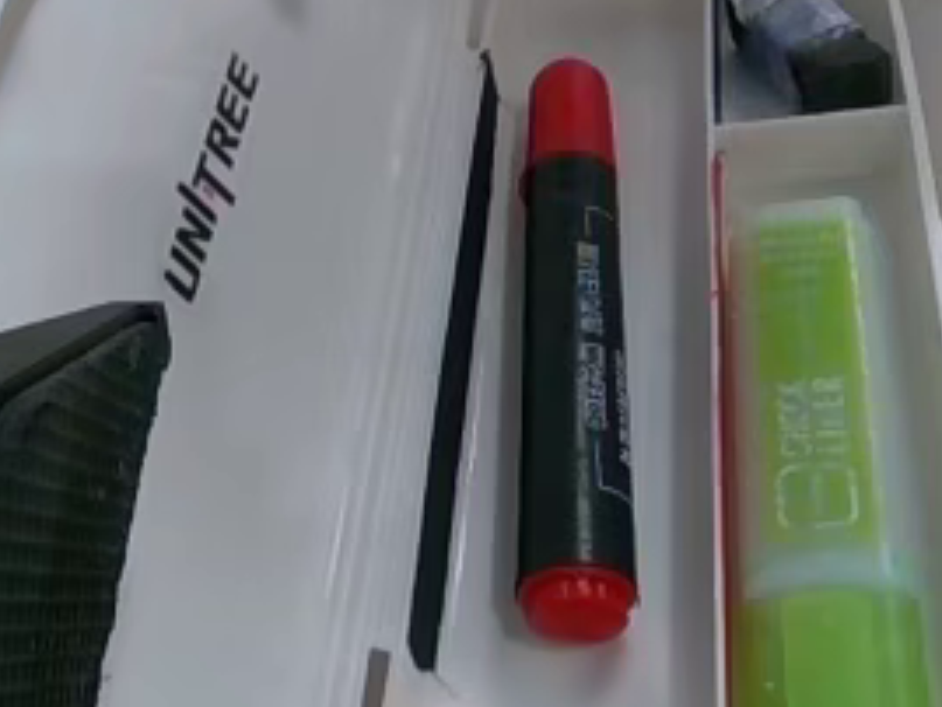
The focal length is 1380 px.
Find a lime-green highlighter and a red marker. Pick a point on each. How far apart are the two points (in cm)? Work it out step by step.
Lime-green highlighter: pixel (835, 519), depth ≈ 21.6 cm
Red marker: pixel (572, 348), depth ≈ 24.2 cm
Difference across the image ≈ 4.8 cm
Depth difference = 24.2 − 21.6 = 2.6 cm
Straight-line distance = √(difference across the image² + depth difference²) = √(4.8² + 2.6²) = 5.5 cm
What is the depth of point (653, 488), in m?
0.24
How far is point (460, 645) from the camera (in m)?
0.22
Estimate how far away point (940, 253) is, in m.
0.25
